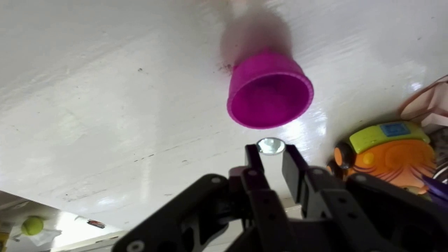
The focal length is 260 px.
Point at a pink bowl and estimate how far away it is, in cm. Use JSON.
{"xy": [271, 92], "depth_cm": 20.6}
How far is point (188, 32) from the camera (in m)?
0.163
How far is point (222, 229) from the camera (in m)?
0.122
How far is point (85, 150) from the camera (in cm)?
25.8
